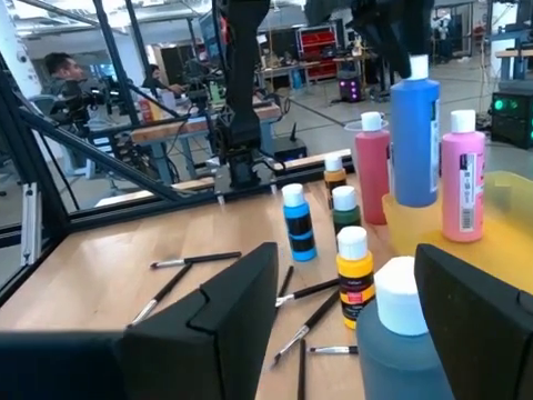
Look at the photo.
1. To centre the blue bottle at column 415, row 90 in the next shot, should the wrist yaw left or right?
right
2. In a 1x2 grid whose cells are indexed by increasing x, which cell contains the blue bottle at column 415, row 90, column 1 or column 0?
column 1
